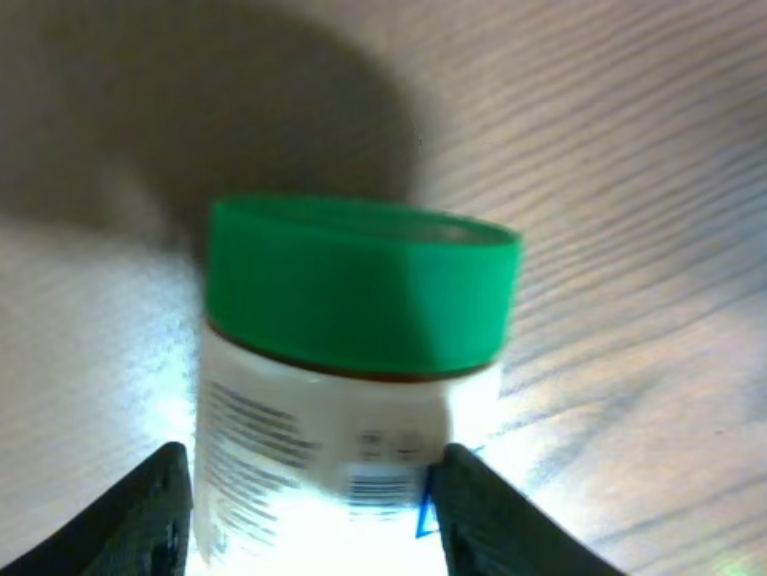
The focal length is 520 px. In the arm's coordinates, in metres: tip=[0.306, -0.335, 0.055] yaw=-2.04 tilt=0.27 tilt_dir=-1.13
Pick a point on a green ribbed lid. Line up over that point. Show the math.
Green ribbed lid: pixel (361, 287)
Going straight down, the gripper lands at: (302, 472)
Error right in the picture ≈ 0.008 m
Error up in the picture ≈ 0.037 m
Picture right, in the arm's axes = (cos(yaw), sin(yaw)) = (cos(-2.04), sin(-2.04)) = (-0.452, -0.892)
Picture up, in the arm's axes = (-sin(yaw), cos(yaw)) = (0.892, -0.452)
Move = error right × picture right + error up × picture up = 0.008 × (-0.452, -0.892) + 0.037 × (0.892, -0.452) = (0.029, -0.024) m
Target = tip + move = (0.306, -0.335) + (0.029, -0.024) = (0.335, -0.359) m
Length of the move = √(0.029² + (-0.024)²) = 0.038 m
Lined up before the move (within 0.02 m)? 0.038 ≥ 0.02, so no
